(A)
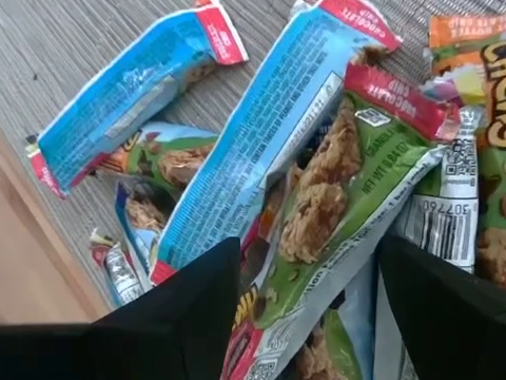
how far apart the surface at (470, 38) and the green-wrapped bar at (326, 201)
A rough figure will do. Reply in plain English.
The distance of the surface at (470, 38) from the green-wrapped bar at (326, 201) is about 69 mm.

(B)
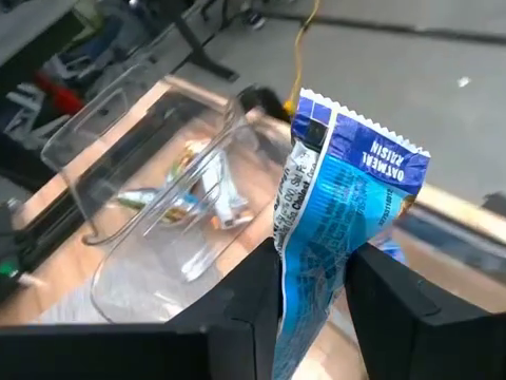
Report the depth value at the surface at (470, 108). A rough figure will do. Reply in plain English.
Along the camera's viewing axis, the surface at (470, 108) is 1294 mm out.

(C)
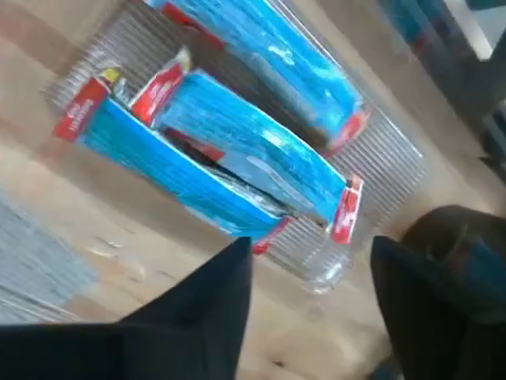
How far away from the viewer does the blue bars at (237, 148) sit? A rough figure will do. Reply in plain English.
The distance from the camera to the blue bars at (237, 148) is 172 mm.

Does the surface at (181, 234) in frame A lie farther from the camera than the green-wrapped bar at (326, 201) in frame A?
yes

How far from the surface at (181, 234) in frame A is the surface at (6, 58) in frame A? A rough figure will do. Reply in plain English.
The 3D distance between the surface at (6, 58) in frame A and the surface at (181, 234) in frame A comes to 242 mm.

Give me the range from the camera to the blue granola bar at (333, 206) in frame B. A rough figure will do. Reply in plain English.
The camera sees the blue granola bar at (333, 206) in frame B at a depth of 84 mm.

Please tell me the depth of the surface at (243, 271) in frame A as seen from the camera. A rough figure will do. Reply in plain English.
The surface at (243, 271) in frame A is at a depth of 121 mm.

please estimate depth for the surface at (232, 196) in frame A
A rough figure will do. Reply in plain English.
The estimated depth of the surface at (232, 196) in frame A from the camera is 122 mm.

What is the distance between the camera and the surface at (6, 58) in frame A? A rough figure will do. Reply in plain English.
Measured from the camera, the surface at (6, 58) in frame A is 271 mm away.

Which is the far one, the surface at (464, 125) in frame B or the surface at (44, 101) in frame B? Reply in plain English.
Seen from the camera, of the surface at (464, 125) in frame B and the surface at (44, 101) in frame B the further one is the surface at (44, 101) in frame B.

